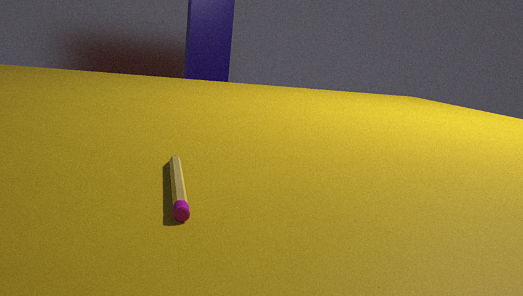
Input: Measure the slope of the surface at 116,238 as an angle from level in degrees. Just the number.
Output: 0
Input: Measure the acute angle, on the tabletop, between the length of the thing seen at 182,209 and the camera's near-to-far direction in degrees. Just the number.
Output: 13
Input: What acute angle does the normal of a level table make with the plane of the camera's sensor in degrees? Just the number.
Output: 12
